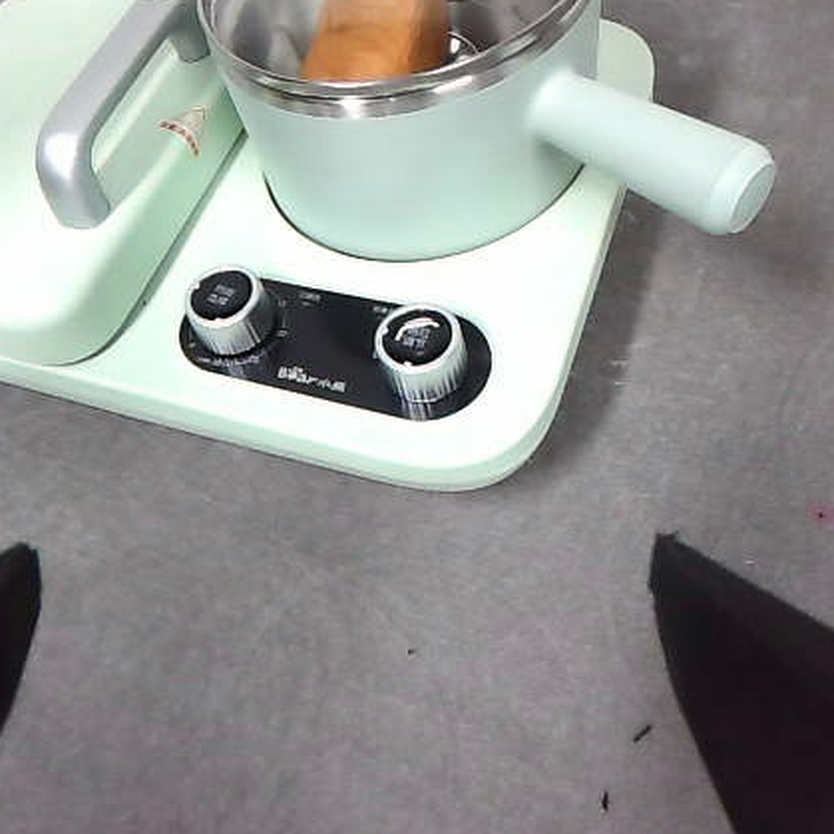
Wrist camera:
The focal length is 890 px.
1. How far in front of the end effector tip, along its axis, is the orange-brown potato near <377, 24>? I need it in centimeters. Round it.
Roughly 26cm.
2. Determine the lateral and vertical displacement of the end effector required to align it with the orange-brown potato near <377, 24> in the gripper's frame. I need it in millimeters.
12mm right / 66mm up.
